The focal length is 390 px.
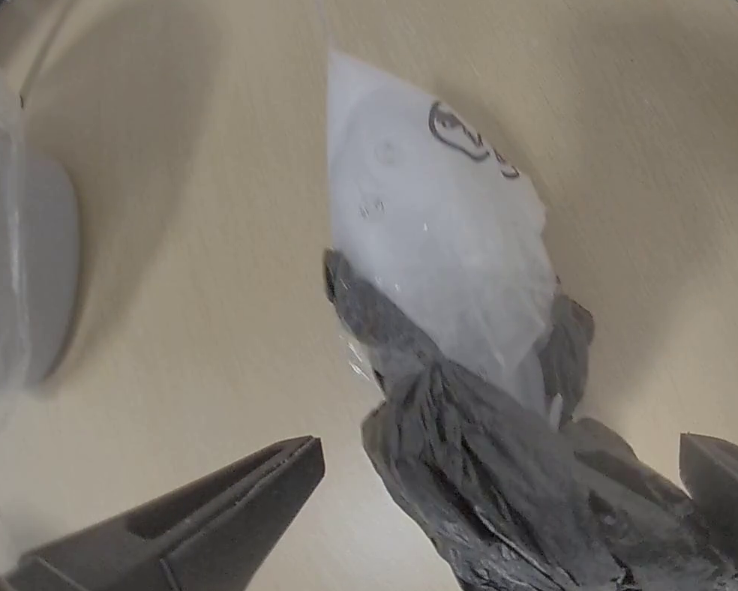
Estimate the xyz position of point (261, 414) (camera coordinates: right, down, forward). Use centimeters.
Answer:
(-5.9, 6.2, 21.0)

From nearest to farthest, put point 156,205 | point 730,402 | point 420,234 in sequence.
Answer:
point 420,234
point 730,402
point 156,205

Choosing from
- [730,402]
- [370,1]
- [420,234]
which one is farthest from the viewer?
[370,1]

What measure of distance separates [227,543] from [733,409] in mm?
214

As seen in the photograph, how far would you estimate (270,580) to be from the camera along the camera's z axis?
0.20 meters

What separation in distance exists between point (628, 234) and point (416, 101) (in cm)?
12.4

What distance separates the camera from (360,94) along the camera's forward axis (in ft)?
0.38

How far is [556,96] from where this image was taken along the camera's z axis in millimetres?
172

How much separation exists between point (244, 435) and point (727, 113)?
32.6 centimetres

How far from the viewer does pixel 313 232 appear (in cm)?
20.8

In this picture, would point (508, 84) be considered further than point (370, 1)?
No

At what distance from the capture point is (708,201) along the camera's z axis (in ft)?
0.47

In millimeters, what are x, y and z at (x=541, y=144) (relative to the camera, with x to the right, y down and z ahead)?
(85, -77, 174)

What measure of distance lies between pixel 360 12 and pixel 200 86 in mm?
119

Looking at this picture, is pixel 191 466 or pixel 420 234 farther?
pixel 191 466

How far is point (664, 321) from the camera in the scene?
0.15 metres

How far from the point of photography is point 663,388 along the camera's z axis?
0.15 meters

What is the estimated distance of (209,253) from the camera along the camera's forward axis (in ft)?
0.75

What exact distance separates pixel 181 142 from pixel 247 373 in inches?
6.06

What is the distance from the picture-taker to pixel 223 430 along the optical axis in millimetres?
217

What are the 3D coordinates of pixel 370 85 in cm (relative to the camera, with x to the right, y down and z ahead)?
(-0.2, -6.6, 11.6)

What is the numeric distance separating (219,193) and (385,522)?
200mm
